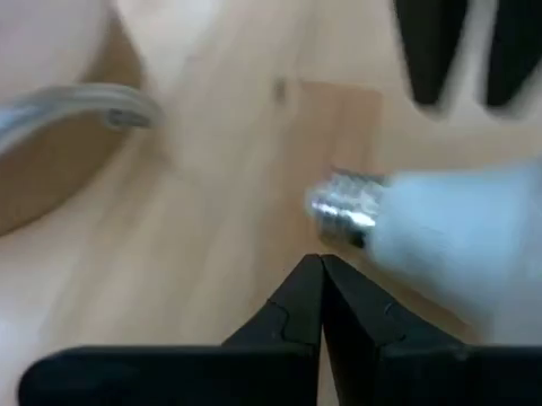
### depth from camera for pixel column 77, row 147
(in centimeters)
Roughly 14.5 cm

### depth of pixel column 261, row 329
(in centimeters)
Roughly 6.1 cm

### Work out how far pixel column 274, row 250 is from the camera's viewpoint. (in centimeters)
Roughly 12.6 cm

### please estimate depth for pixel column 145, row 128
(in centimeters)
Roughly 15.9 cm

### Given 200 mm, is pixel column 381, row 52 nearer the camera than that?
Yes

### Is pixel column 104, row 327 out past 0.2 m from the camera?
No

